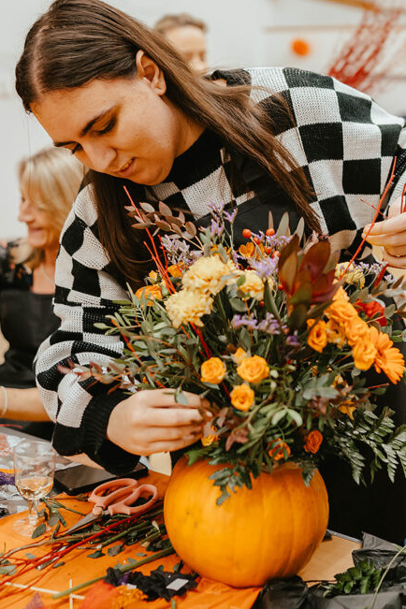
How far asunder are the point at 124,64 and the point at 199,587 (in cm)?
70

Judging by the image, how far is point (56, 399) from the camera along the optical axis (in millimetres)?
1159

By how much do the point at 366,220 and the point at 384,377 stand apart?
0.27 m

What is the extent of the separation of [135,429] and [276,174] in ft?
1.54

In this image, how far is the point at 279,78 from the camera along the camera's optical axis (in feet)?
4.17

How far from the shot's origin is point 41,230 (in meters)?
2.14

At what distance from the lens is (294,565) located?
96cm

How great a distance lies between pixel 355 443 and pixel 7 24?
6439 mm

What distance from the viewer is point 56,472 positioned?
51.0 inches

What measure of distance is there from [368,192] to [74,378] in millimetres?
555

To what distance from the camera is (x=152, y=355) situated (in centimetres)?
89

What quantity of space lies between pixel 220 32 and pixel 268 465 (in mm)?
8661

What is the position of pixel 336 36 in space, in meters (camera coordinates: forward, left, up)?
(8.89, -1.51, 3.02)

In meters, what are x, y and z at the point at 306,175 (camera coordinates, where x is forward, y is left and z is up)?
(1.25, -0.16, 0.21)

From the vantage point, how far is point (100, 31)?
1.10 meters

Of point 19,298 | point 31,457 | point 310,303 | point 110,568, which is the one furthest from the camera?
point 19,298

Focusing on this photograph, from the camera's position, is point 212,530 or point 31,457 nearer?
point 212,530

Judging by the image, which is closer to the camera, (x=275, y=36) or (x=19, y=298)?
(x=19, y=298)

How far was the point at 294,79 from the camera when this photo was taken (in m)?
1.27

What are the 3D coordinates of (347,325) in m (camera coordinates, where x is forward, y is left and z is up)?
(0.82, -0.15, -0.02)

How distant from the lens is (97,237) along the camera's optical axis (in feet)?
3.98

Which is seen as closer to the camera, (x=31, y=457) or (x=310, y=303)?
(x=310, y=303)

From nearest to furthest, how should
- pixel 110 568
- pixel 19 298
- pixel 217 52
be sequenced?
pixel 110 568, pixel 19 298, pixel 217 52
